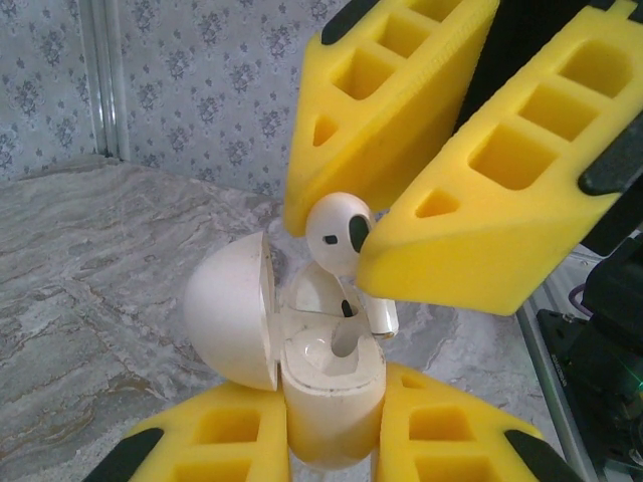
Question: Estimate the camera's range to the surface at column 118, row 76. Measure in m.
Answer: 0.690

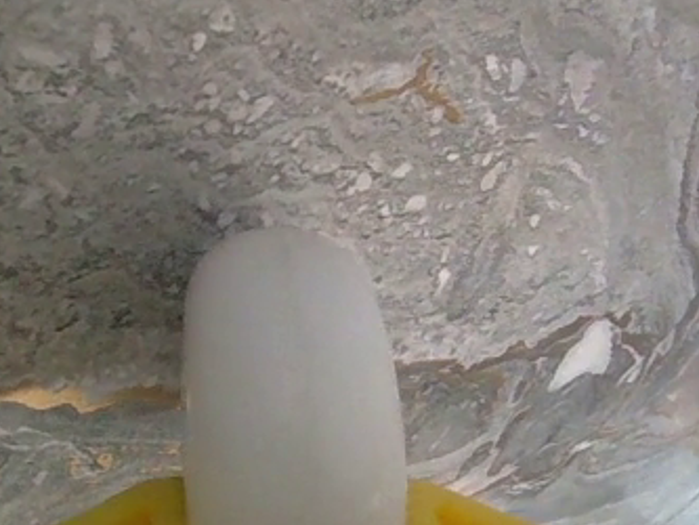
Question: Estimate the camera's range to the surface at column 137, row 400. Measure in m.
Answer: 0.109

